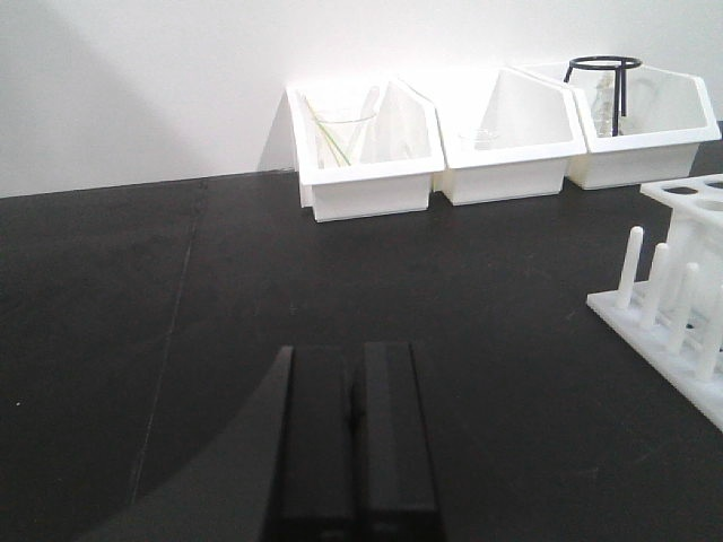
(1) How far does the camera sit from pixel 282,487 (m)? Use a full sentence.
Solution: The distance from the camera to pixel 282,487 comes out to 0.076 metres.
(2) How far does the camera sit from pixel 522,357 (m)? Use a full sentence.
Solution: The distance from the camera to pixel 522,357 comes out to 0.391 metres.
(3) How far does the camera sit from pixel 141,36 (m)? Use a full sentence.
Solution: The distance from the camera to pixel 141,36 comes out to 0.704 metres.
(4) How far does the camera sit from pixel 609,208 (m)? Use a full sentence.
Solution: The distance from the camera to pixel 609,208 comes out to 0.605 metres.
(5) How far does the camera sit from pixel 670,184 (m)? Use a full sentence.
Solution: The distance from the camera to pixel 670,184 comes out to 0.399 metres.
